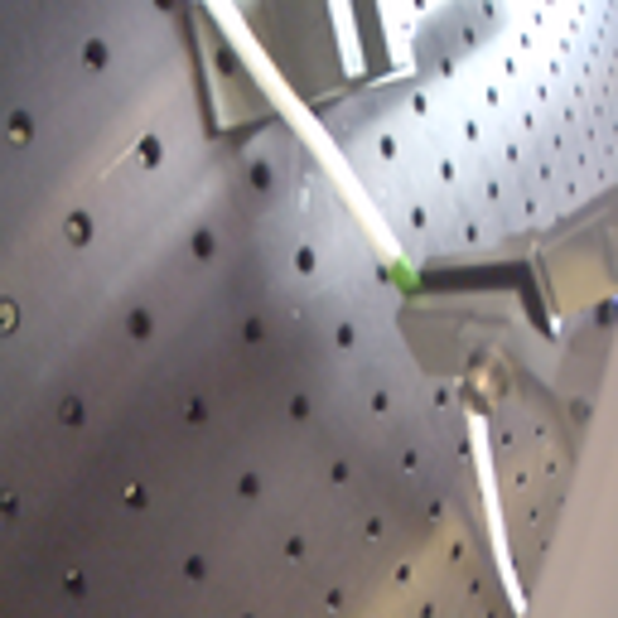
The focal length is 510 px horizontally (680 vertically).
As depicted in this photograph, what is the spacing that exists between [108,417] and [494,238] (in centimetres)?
17.2

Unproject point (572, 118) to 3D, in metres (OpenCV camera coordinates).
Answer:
(0.157, -0.089, 0.274)

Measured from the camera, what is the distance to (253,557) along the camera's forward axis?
0.481 ft

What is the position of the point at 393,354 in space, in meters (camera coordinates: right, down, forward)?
(0.028, 0.011, 0.180)

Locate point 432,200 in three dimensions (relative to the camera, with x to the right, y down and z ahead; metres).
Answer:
(0.046, -0.033, 0.192)

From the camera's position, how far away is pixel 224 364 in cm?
14.0

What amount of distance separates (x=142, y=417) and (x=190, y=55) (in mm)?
75

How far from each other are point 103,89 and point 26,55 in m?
0.021

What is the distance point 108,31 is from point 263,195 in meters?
0.057

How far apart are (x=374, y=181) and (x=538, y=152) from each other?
0.409ft

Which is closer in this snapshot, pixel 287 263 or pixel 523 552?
pixel 287 263

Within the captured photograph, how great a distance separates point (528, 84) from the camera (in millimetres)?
240

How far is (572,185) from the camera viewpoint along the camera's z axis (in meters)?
0.272

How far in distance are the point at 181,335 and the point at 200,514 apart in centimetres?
3.8

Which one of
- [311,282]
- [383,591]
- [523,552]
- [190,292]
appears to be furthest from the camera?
[523,552]

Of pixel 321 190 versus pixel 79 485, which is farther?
pixel 321 190

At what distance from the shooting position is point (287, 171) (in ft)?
0.498

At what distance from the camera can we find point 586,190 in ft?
0.933

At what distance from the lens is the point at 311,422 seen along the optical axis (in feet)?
0.521

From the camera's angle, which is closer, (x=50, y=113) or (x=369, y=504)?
(x=50, y=113)

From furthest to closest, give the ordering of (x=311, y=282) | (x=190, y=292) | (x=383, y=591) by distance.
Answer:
(x=383, y=591) > (x=311, y=282) > (x=190, y=292)

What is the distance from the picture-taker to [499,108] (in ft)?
0.728

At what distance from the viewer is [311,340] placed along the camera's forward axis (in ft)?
0.519
